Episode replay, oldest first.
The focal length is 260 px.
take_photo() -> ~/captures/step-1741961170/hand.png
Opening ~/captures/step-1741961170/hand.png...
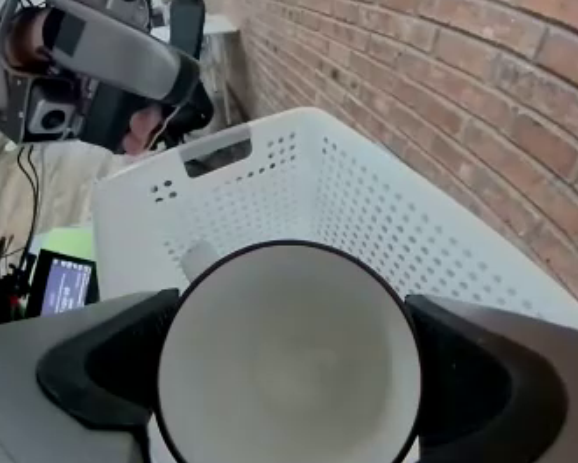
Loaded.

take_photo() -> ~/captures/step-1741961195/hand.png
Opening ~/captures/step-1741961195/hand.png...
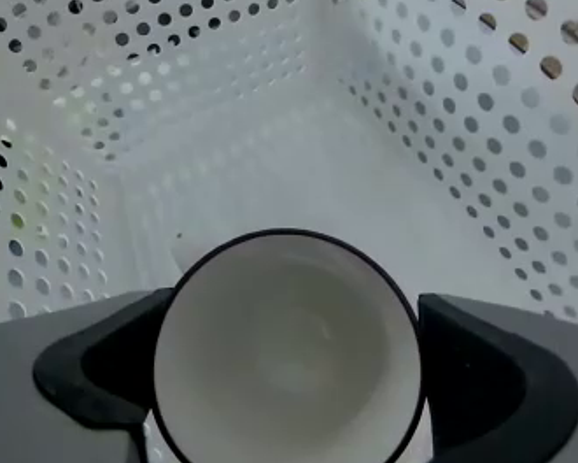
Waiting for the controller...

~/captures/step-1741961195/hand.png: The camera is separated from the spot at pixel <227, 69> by 7 inches.
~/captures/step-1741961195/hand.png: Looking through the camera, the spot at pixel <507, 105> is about 3 inches away.
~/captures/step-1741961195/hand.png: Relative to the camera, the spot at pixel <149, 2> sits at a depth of 4 inches.
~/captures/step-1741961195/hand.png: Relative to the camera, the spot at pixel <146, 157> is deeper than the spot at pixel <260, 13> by 2 inches.
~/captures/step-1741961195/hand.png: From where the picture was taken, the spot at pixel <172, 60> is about 6 inches away.
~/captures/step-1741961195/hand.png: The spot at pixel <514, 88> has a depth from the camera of 3 inches.
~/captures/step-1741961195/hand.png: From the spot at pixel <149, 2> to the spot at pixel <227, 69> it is 3 inches.
